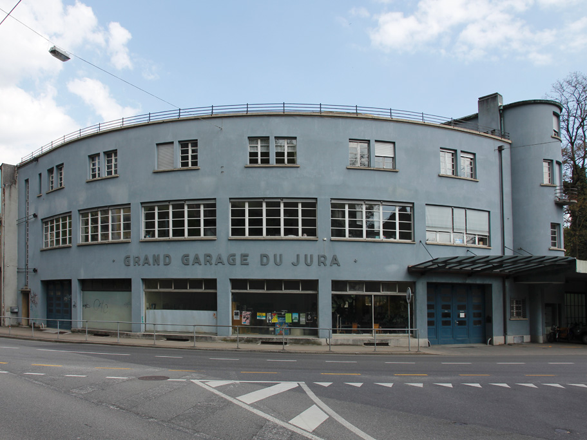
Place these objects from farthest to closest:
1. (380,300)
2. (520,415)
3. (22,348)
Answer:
(380,300), (22,348), (520,415)

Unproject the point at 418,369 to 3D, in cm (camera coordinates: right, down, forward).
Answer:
(375, 449, 1585)

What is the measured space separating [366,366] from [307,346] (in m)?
6.80

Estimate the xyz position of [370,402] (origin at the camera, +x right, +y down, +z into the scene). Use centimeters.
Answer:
(150, 353, 1023)

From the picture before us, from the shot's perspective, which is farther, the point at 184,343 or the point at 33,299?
the point at 33,299

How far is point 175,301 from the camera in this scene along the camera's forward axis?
25.3 metres

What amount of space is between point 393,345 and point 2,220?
2665 centimetres

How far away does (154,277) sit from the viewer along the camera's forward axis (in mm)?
25254

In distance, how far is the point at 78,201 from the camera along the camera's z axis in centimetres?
2843

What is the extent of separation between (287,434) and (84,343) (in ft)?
58.0

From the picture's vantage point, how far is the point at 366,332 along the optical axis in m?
23.9

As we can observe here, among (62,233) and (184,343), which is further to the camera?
(62,233)

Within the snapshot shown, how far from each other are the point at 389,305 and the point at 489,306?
19.3ft

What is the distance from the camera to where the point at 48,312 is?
31.2 metres

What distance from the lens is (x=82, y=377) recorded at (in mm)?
12589

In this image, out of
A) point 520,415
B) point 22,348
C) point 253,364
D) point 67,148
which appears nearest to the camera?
point 520,415

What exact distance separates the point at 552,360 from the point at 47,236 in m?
27.3

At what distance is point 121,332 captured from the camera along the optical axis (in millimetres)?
25630

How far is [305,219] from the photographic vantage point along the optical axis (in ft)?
79.7

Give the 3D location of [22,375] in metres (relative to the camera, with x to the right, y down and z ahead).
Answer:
(-6.62, 3.79, 12.89)

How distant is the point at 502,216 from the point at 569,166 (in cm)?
1748

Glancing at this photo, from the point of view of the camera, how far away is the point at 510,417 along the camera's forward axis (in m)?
9.40
